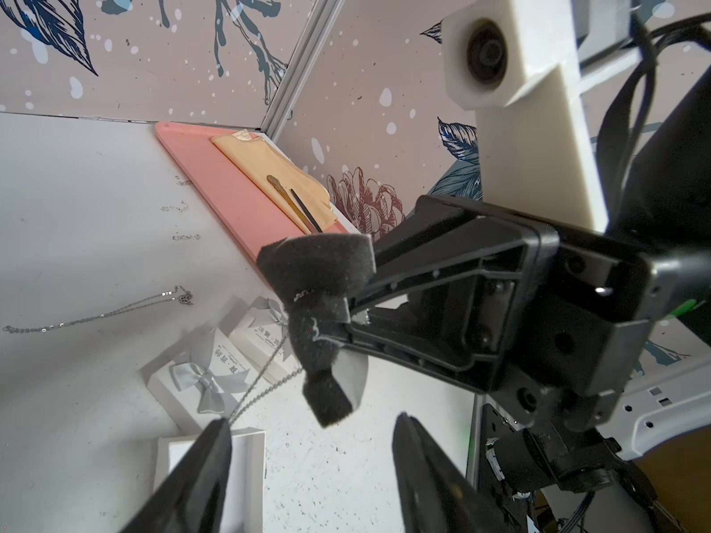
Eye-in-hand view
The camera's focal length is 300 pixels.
Do you know how far the fingertips are from the box at (214,356)?
A: 14.1 cm
B: 33.5 cm
C: 21.8 cm
-> C
Distance of the pink tray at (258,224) from the gripper fingertips?
A: 88.8 cm
B: 43.0 cm
C: 10.1 cm
D: 20.8 cm
-> B
